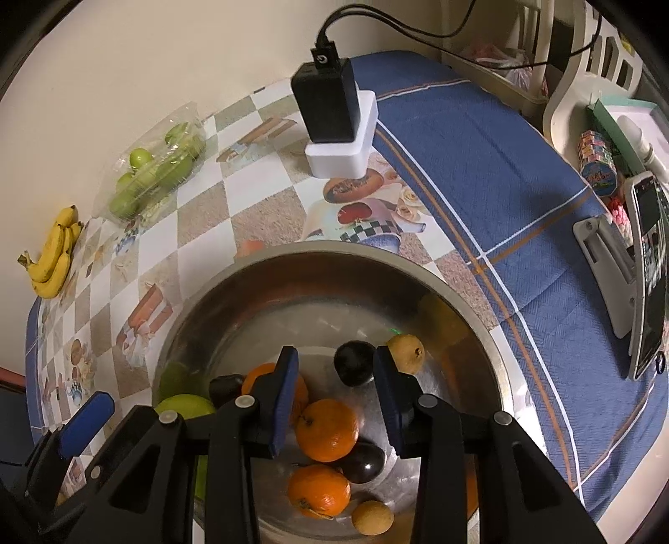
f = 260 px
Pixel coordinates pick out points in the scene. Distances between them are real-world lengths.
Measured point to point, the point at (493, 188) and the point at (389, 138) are 11 centimetres apart.
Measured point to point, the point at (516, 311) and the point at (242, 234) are 22 centimetres apart.
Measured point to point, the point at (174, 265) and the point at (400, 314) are 21 centimetres apart.
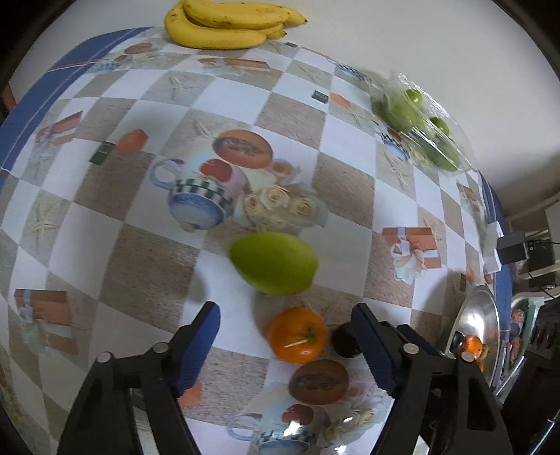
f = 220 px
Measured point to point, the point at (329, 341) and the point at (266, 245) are 9 centimetres apart.
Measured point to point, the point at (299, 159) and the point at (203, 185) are 8 centimetres apart.
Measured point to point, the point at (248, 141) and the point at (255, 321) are 14 centimetres apart.
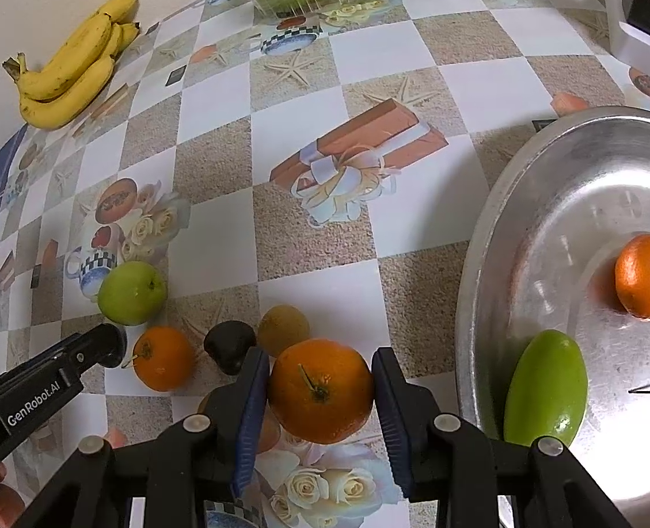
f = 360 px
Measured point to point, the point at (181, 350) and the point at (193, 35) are 32 centimetres apart.
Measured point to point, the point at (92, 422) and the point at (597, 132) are 36 centimetres apart.
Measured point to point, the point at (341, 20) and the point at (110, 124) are 24 centimetres apart.
